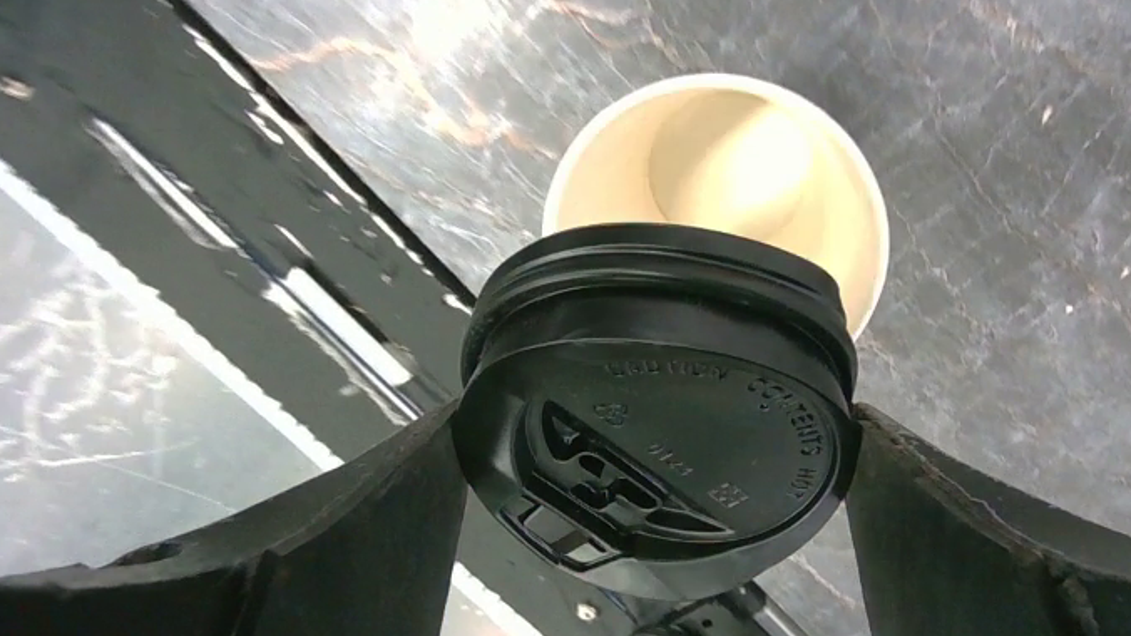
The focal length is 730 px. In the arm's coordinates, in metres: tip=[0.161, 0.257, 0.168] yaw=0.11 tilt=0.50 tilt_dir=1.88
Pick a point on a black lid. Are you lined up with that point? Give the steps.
Black lid: pixel (658, 430)
Spot straight below the gripper: (654, 418)
Error right in the picture ≈ 0.004 m
Error up in the picture ≈ 0.008 m
Picture right, in the arm's axes = (cos(yaw), sin(yaw)) = (cos(0.11), sin(0.11)) = (0.994, 0.110)
Picture up, in the arm's axes = (-sin(yaw), cos(yaw)) = (-0.110, 0.994)
Move = error right × picture right + error up × picture up = 0.004 × (0.994, 0.110) + 0.008 × (-0.110, 0.994) = (0.003, 0.008) m
Goal = tip + move = (0.161, 0.257) + (0.003, 0.008) = (0.164, 0.265) m
Length of the move = √(0.003² + 0.008²) = 0.009 m
Lined up (within 0.02 m)? 0.009 < 0.02, so yes
